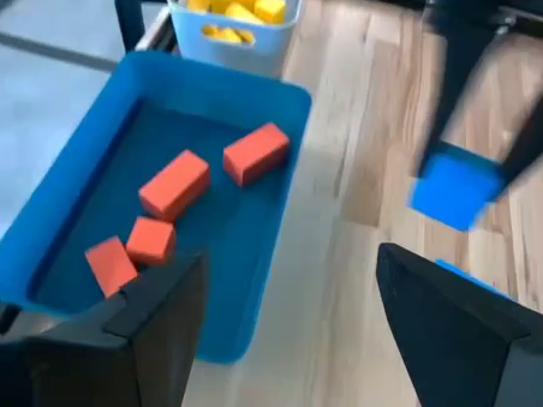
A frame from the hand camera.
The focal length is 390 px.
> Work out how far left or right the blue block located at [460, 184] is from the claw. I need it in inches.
right: 3.5 inches
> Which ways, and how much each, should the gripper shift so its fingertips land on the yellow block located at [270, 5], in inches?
left: 0.1 inches, up: 4.4 inches and forward: 17.1 inches
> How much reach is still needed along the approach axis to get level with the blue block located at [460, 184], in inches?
3.6 inches
